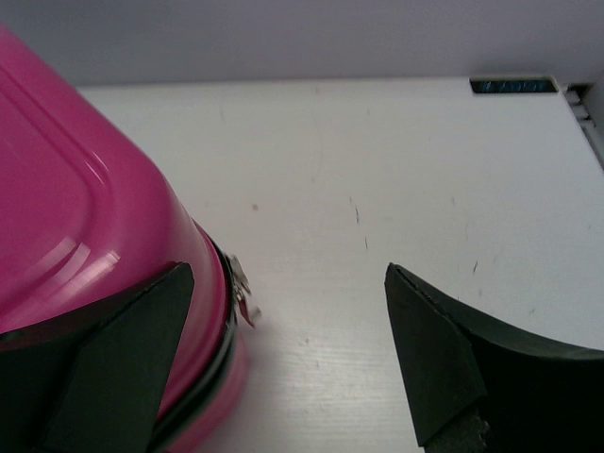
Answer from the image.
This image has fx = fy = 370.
Find the depth of the surface at 532,90. Use centimeters. Digits only.

48

Need to know the nearer one: the surface at 310,165 or the surface at 425,74.

surface at 310,165

How far is the surface at 411,407 from where the picture was taken, in centimeters? Digits only.

12

The surface at 532,90 from the surface at 425,74, distance, in centimeters? Digits only.

14

Find the distance between the surface at 555,111 and the camera. Use centimeters. Digits only.

46

What distance separates the surface at 524,176 from the camera, in centimeters? Digits only.

41

